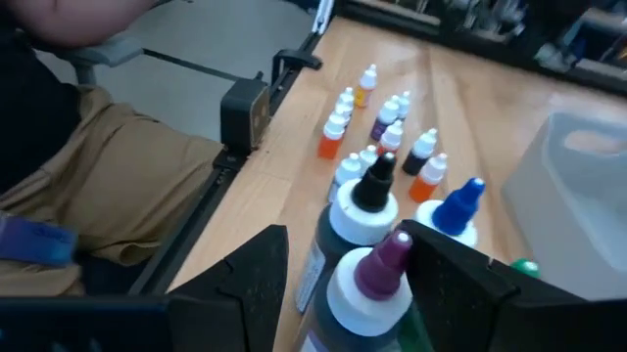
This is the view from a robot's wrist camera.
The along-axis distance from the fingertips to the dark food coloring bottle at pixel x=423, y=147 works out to 17.8 cm.
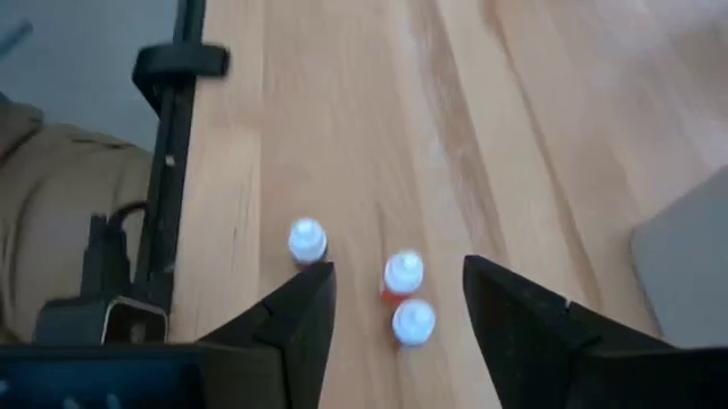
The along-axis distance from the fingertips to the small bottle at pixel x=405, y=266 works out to 4.5 cm.
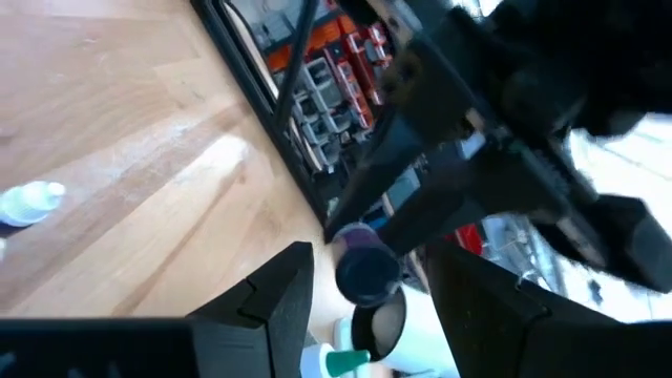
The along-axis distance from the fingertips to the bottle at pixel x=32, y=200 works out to 3.7 cm.
